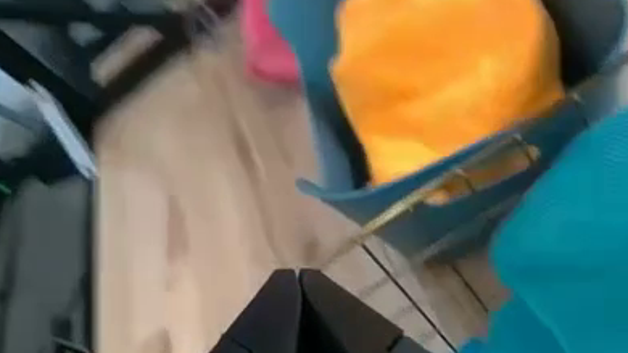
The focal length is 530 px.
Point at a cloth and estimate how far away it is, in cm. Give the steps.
Pixel: (445, 71)
Opposite edges: (339, 95), (539, 2)
Apparent size = sqrt((539 - 339)^2 + (95 - 2)^2) = 221 px
Physical size: about 13.7 cm
Depth = focal length * physical size / apparent size = 530 * 13.7 / 221 = 32.9 cm
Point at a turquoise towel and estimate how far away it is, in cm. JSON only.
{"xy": [623, 252], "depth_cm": 18.7}
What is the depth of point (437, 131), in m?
0.34
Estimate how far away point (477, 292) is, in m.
0.33
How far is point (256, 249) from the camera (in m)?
0.47
